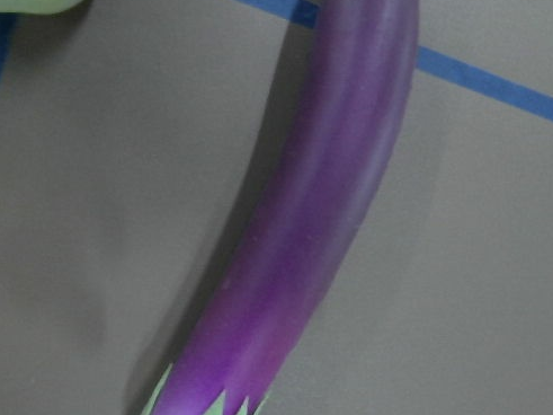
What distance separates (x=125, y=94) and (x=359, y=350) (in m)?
0.146

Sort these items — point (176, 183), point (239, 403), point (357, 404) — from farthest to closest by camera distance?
point (357, 404)
point (176, 183)
point (239, 403)

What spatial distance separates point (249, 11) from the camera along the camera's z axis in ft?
0.697

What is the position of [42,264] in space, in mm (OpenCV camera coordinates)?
(-91, 22, 201)

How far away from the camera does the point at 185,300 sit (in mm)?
212

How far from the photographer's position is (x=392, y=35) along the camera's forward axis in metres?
0.191

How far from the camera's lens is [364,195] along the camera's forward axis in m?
0.192

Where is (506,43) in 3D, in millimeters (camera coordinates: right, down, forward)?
(102, -73, 236)

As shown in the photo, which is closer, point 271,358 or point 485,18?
point 271,358

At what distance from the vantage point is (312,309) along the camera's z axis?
0.197 meters

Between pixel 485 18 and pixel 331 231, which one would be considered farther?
pixel 485 18

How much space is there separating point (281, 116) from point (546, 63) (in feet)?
0.413

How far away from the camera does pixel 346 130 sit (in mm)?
187

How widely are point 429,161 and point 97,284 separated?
149mm

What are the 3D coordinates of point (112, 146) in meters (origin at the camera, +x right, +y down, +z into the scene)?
(-0.064, -0.024, 0.204)

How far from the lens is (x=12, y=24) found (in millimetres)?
195

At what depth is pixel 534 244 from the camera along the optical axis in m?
0.244

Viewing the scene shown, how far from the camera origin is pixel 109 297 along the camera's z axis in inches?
8.12

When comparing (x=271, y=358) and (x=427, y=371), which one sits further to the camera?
(x=427, y=371)

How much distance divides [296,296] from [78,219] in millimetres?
90

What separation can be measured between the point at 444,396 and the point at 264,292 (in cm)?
11.2

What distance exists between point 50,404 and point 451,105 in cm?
20.8

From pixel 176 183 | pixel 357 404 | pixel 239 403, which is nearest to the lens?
pixel 239 403
